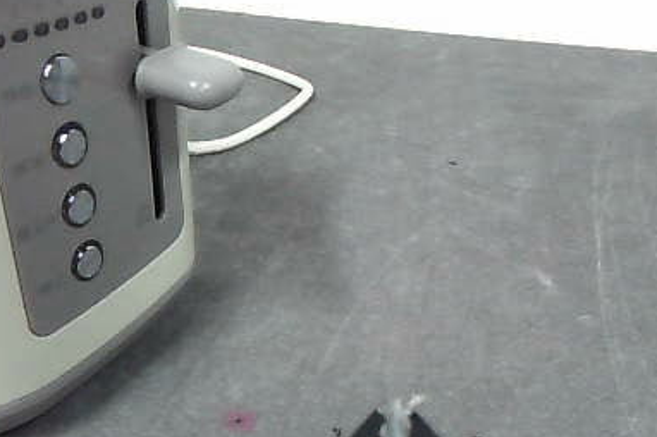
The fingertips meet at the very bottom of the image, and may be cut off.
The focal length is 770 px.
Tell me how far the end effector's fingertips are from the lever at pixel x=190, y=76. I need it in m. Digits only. 0.163
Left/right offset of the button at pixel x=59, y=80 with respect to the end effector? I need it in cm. 10.1 left
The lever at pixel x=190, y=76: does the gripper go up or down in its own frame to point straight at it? up
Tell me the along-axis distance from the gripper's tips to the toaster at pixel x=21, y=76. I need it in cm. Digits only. 10.4
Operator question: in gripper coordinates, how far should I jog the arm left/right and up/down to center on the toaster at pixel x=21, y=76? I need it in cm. 10.6 left; 4.6 up
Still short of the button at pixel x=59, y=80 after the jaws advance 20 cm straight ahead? nope
